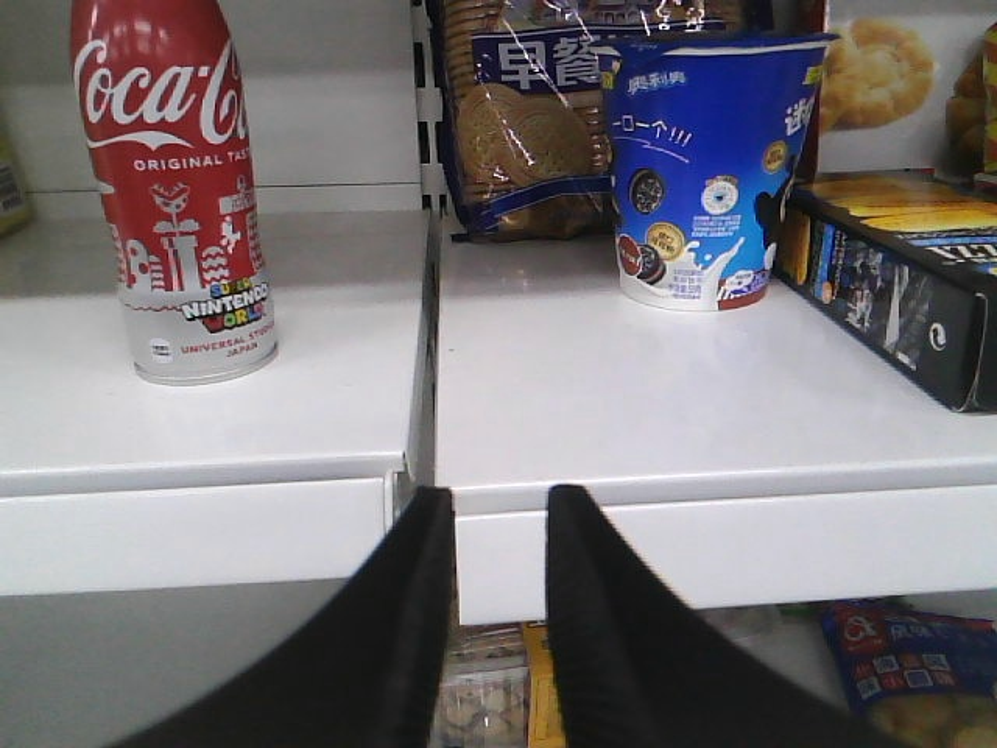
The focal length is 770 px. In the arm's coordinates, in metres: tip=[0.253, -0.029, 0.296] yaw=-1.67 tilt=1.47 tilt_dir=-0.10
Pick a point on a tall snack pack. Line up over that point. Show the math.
Tall snack pack: at (158, 78)
Going straight down, the gripper lands at: (503, 723)
Gap right in the picture: about -0.102 m
Gap up in the picture: about 0.156 m
Picture right, in the arm's axes = (cos(yaw), sin(yaw)) = (cos(-1.67), sin(-1.67)) = (-0.099, -0.995)
Picture up, in the arm's axes = (-sin(yaw), cos(yaw)) = (0.995, -0.099)
Move = gap right * picture right + gap up * picture up = -0.102 * (-0.099, -0.995) + 0.156 * (0.995, -0.099) = (0.165, 0.086) m
Goal = tip + move = (0.253, -0.029) + (0.165, 0.086) = (0.418, 0.057) m
Length of the move = sqrt(0.165^2 + 0.086^2) = 0.186 m
Lined up to begin with (within 0.02 m)? 0.186 >= 0.02, so no
